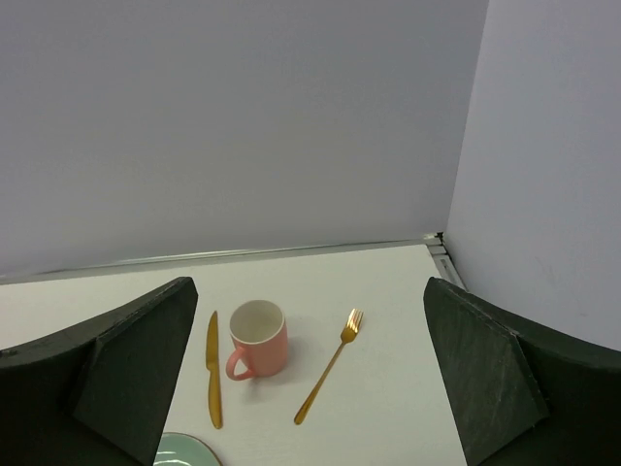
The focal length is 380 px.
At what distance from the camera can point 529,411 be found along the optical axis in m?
0.077

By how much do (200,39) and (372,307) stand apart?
1.685 ft

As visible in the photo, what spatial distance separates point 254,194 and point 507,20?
1.608ft

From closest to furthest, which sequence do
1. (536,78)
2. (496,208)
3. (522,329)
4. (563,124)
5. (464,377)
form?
(522,329) < (464,377) < (563,124) < (536,78) < (496,208)

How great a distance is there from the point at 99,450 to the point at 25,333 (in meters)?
0.765

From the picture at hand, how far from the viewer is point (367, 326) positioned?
646mm

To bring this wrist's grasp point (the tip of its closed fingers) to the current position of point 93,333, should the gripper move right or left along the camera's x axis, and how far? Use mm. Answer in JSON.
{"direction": "left", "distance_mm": 50}

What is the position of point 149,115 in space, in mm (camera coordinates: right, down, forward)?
(-262, -194, 633)

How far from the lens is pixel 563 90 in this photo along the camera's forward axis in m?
0.427

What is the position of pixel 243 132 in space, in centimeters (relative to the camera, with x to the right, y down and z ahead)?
(-11.1, -17.1, 66.2)

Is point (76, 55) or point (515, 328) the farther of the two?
point (76, 55)

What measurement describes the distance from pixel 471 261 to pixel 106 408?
28.20 inches

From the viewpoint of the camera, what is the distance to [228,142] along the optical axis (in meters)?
0.673

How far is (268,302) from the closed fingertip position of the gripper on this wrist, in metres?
0.433

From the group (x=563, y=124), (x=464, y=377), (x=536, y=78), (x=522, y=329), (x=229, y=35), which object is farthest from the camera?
(x=229, y=35)

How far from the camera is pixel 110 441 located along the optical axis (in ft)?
0.288

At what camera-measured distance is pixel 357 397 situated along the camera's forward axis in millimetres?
547

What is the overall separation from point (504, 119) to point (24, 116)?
755mm

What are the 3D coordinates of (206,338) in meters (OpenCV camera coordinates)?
(-0.171, 0.181, 0.648)

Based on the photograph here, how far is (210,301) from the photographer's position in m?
0.715

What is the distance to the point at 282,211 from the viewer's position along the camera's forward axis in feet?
2.546

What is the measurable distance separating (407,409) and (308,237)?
0.401m

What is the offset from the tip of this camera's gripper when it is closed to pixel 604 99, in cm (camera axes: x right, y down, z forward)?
(29.4, -15.1, 22.5)

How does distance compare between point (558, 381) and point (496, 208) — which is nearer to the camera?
point (558, 381)

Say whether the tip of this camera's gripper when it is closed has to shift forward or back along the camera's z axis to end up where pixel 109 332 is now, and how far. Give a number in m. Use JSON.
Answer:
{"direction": "back", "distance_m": 0.060}

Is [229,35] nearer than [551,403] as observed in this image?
No

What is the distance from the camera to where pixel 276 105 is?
2.077ft
